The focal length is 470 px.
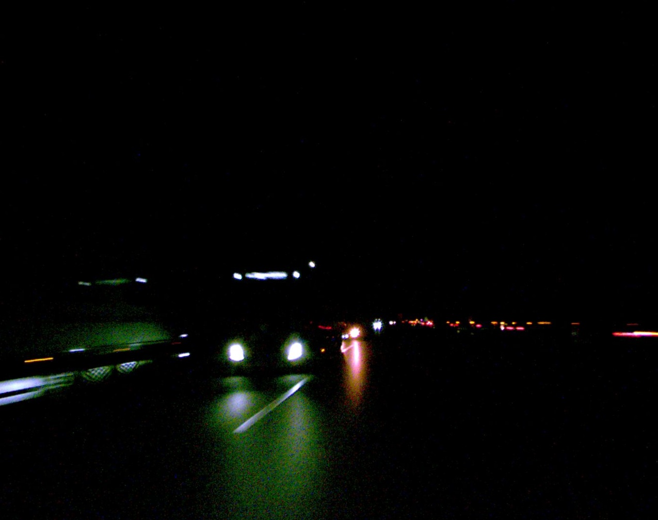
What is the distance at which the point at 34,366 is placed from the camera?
9.14m

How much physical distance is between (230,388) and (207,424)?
4.85m

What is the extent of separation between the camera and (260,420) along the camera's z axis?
26.6 feet

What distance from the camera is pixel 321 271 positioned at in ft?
64.4

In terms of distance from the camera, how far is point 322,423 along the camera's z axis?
300 inches

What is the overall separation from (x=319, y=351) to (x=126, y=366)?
7391 millimetres

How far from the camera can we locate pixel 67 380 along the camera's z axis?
32.5ft

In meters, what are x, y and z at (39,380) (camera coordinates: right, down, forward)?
(-5.23, 2.21, 9.10)

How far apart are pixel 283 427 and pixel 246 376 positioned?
8.19 m

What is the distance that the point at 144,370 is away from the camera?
42.2 ft

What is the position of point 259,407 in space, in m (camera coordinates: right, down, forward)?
(-1.37, 2.98, 9.55)

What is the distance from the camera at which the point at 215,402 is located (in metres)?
10.4

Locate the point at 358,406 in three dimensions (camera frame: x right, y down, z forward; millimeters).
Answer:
(625, 2794, 8820)

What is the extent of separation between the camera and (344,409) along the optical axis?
877cm

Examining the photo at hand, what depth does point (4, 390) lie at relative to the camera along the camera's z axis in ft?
27.3
